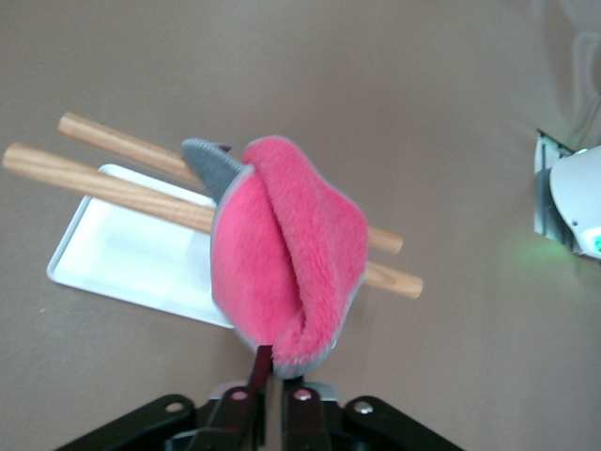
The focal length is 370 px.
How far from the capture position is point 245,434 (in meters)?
0.098

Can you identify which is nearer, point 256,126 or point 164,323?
point 164,323

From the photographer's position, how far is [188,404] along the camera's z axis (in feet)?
0.366

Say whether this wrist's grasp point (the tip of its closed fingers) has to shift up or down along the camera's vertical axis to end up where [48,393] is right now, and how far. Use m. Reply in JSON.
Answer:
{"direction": "down", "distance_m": 0.050}

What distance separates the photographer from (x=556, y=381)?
41.6 centimetres

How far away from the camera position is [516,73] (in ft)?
1.985

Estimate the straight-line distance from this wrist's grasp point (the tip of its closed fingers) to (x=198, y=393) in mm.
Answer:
151

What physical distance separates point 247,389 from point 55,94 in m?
0.329

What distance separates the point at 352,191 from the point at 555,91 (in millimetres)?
494

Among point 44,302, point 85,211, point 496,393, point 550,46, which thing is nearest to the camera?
point 44,302

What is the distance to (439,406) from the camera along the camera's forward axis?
1.152ft

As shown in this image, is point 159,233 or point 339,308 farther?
point 159,233

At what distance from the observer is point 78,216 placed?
0.953 feet

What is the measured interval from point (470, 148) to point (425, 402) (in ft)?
1.091

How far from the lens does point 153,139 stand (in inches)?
13.26

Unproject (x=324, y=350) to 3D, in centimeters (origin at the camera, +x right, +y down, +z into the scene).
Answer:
(0.8, 4.6, 13.7)

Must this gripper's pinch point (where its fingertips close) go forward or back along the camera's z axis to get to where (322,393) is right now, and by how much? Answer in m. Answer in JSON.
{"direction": "back", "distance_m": 0.036}

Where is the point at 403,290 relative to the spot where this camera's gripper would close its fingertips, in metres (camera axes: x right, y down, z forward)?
(0.073, -0.024, 0.064)

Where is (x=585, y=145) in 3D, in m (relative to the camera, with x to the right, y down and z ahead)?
(0.478, -0.143, 0.611)

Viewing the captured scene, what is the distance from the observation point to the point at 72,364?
0.846 ft

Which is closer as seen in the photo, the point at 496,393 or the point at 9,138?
the point at 9,138

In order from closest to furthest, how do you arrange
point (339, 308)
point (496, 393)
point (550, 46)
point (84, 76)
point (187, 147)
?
point (339, 308) → point (187, 147) → point (84, 76) → point (496, 393) → point (550, 46)

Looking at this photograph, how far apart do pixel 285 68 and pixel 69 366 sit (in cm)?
36.2

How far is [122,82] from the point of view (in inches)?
13.56

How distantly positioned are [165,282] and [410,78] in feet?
1.361

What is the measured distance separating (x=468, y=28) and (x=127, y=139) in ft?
1.969

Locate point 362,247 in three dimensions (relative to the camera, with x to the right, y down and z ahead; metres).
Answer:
(0.028, 0.009, 0.175)
